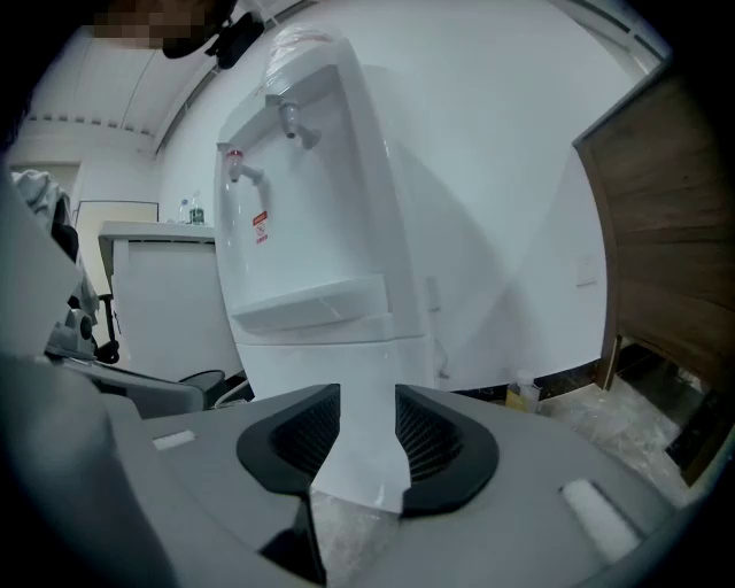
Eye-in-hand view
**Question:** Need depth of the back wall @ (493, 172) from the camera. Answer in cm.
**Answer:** 29.1

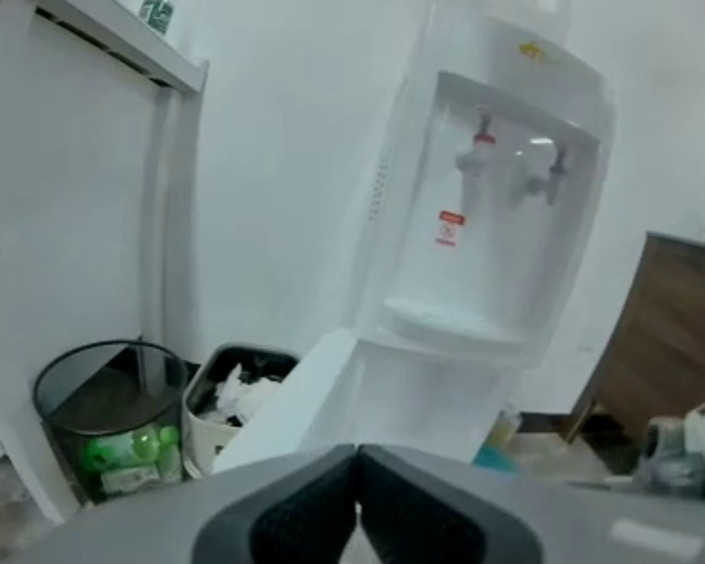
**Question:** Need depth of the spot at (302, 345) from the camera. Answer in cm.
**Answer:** 62.6

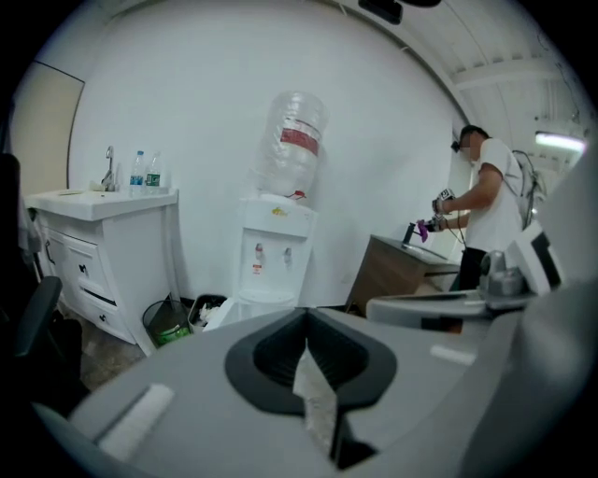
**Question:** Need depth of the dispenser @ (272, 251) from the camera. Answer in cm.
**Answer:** 53.7

